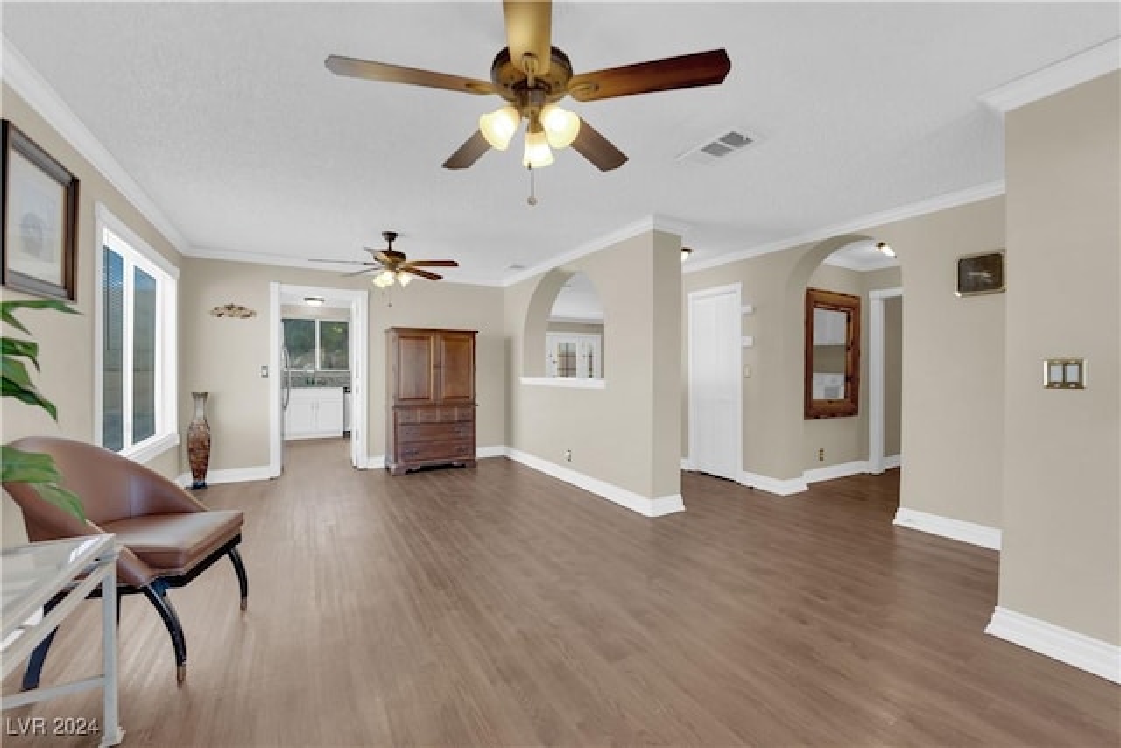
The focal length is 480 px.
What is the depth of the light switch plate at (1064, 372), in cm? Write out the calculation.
Opposite edges: (1043, 373), (1085, 373)
Actual size ≈ 17.3 cm
Size in pixels = 1085 - 1043 = 42 px
Depth = focal length * actual size / size in pixels = 480 * 17.3 / 42 = 197.7 cm
